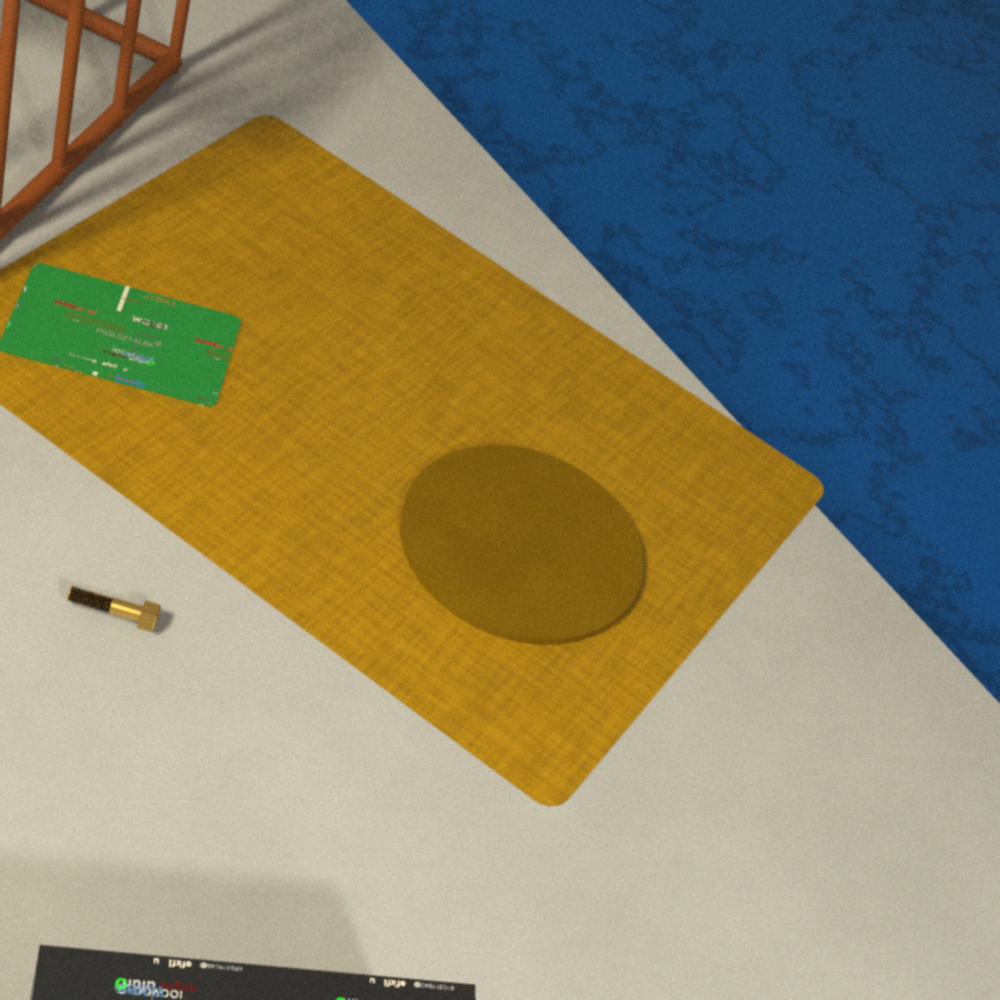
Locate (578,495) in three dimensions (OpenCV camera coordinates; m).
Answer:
(0.031, -0.002, 0.746)

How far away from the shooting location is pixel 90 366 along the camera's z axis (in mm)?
727

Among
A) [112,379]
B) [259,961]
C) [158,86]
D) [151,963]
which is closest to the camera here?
[151,963]

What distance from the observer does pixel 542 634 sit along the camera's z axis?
0.69 m

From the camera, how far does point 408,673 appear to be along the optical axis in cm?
67.0

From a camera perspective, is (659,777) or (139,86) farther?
(139,86)

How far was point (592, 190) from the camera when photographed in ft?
7.18

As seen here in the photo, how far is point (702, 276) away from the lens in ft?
7.01

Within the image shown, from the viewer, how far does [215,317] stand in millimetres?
763

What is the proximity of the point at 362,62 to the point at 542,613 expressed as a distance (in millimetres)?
339

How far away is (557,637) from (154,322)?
209mm

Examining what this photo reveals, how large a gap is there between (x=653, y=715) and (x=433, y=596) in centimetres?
9.2

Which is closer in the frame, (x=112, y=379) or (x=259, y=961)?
(x=259, y=961)

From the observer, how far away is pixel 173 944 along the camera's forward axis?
577 mm

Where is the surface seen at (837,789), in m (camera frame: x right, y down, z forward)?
(0.124, 0.106, 0.688)

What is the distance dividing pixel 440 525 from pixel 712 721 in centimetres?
12.6

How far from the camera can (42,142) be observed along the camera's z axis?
808 mm
